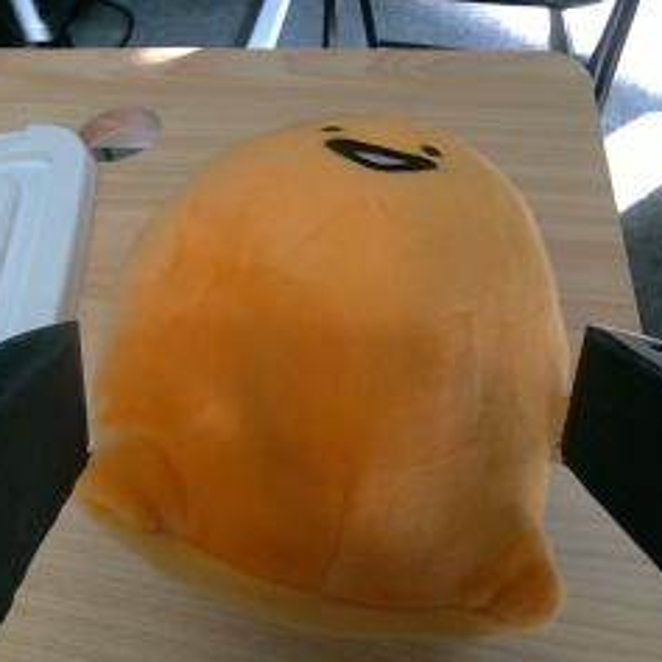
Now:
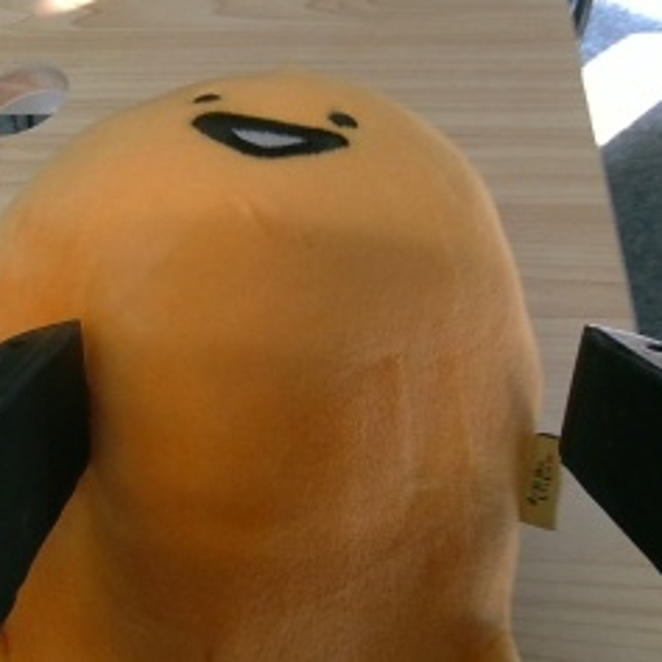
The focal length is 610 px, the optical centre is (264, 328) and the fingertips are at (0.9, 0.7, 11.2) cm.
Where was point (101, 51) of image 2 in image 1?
[189, 98]
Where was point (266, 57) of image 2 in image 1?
[331, 109]
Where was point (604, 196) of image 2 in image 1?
[620, 241]
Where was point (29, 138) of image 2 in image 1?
[127, 165]
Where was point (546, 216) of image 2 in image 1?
[569, 249]
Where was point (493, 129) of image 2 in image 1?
[525, 178]
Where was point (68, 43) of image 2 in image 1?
[161, 89]
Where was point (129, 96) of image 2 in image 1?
[213, 135]
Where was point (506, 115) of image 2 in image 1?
[537, 167]
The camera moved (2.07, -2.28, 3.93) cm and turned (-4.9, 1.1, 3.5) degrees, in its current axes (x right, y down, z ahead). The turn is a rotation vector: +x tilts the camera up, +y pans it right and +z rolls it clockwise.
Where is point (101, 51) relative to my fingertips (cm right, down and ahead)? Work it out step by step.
Same point in image 1: (189, 98)
Lens distortion: small
With the camera's turn undone = (189, 98) rotated by (4.9, -1.1, -3.5) degrees = (158, 41)
Shift in x = 158 - 101 = 57 px
Pixels from centre = 158 - 264 = -106 px
Depth = (focal length * move right - pixels from centre * move ahead) / shift = (610 * 2.07 - (-106) * 3.93) / 57 = (1262.7 - (-416.58)) / 57 = 1679.28 / 57 = 29.5 cm
Right of the camera = (x - centre x) * depth / focal length = (101 - 264) * 29.5 / 610 = -7.9 cm
Down from the camera = (y - centre y) * depth / focal length = (51 - 328) * 29.5 / 610 = -13.4 cm
Offset = (right, down, depth) - fingertips = (-7.9, -13.4, 29.5) - (0.9, 0.7, 11.2) = (-8.8, -14.1, 18.3) cm
Between the fingers? no
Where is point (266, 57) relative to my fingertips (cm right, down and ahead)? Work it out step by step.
Same point in image 1: (331, 109)
Lens distortion: small
With the camera's turn undone = (331, 109) rotated by (4.9, -1.1, -3.5) degrees = (306, 45)
Shift in x = 306 - 266 = 40 px
Pixels from centre = 306 - 264 = 42 px
Depth = (focal length * move right - pixels from centre * move ahead) / shift = (610 * 2.07 - 42 * 3.93) / 40 = (1262.7 - 165.06) / 40 = 1097.64 / 40 = 27.4 cm
Right of the camera = (x - centre x) * depth / focal length = (266 - 264) * 27.4 / 610 = 0.1 cm
Down from the camera = (y - centre y) * depth / focal length = (57 - 328) * 27.4 / 610 = -12.2 cm
Offset = (right, down, depth) - fingertips = (0.1, -12.2, 27.4) - (0.9, 0.7, 11.2) = (-0.8, -12.9, 16.2) cm
Between the fingers? no
